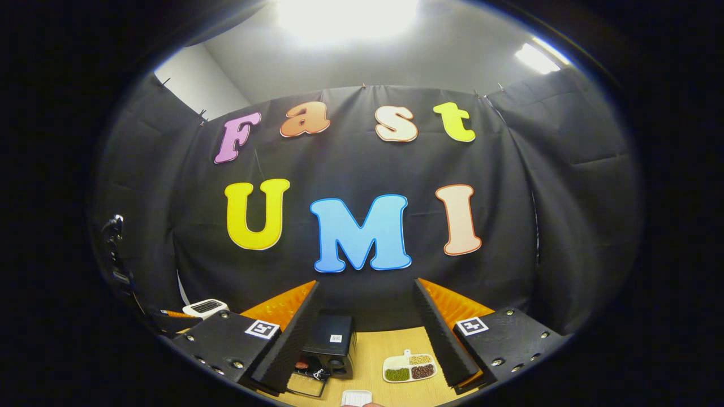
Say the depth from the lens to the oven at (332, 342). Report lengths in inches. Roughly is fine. It's about 13 inches away.
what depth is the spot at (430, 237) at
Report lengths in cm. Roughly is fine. That's 60 centimetres.
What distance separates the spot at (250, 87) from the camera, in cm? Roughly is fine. Looks like 139 centimetres.
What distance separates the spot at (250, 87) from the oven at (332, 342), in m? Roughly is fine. The distance is about 2.61 metres.
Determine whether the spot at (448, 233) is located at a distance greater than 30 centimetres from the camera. Yes.
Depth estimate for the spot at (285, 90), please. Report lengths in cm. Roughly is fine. The camera is 147 centimetres from the spot at (285, 90).
